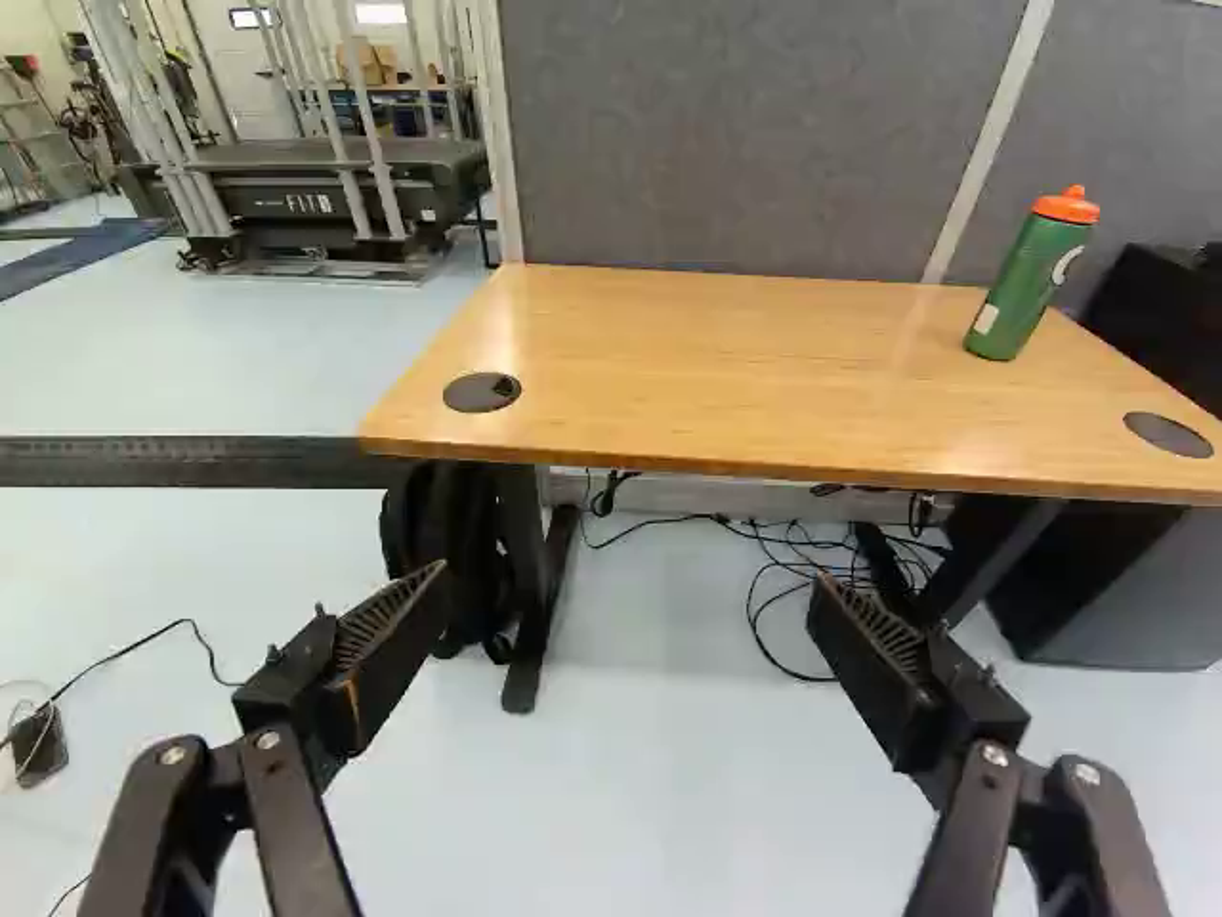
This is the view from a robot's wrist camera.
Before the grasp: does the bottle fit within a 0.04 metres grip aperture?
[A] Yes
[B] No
B
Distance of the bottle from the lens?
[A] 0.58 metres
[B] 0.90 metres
A
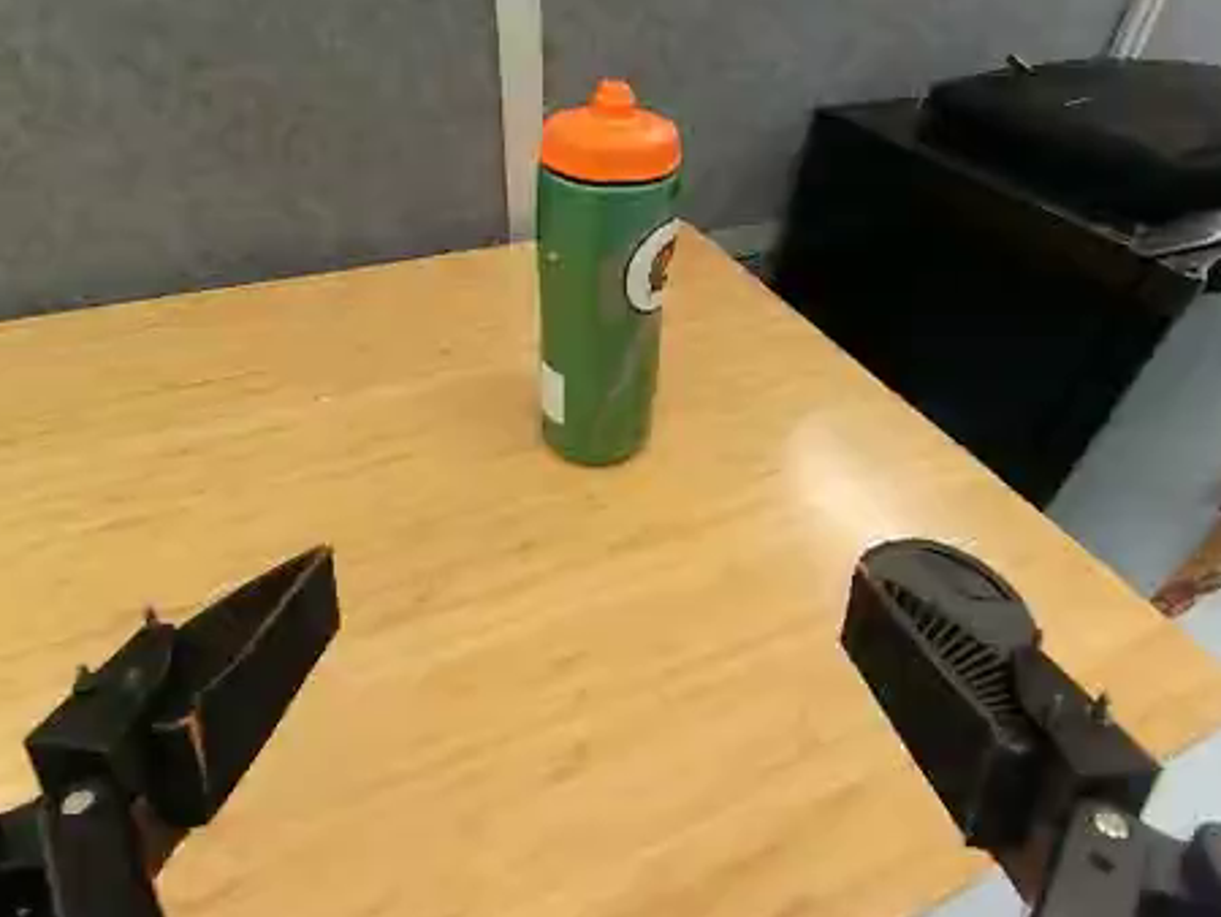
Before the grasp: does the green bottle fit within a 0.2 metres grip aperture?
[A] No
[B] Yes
B
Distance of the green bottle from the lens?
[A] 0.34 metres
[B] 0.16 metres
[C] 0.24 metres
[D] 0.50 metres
A
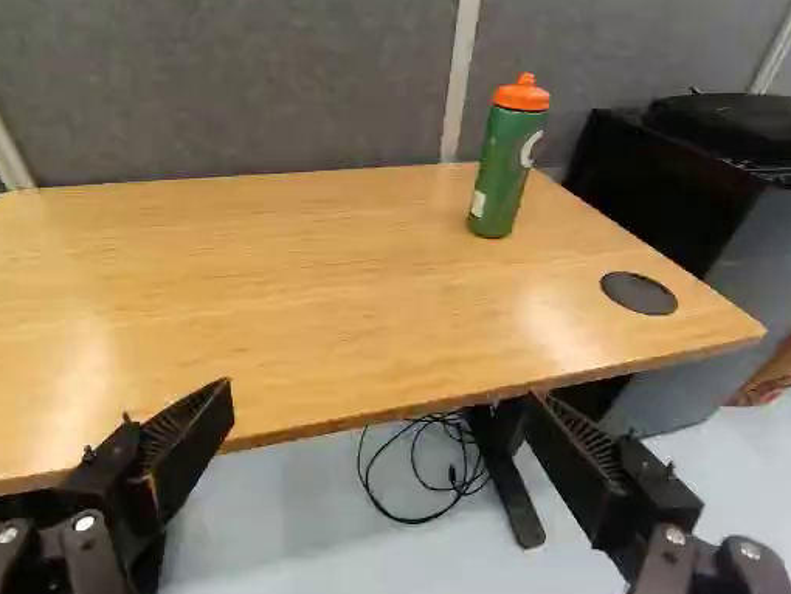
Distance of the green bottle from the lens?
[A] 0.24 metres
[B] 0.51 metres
B
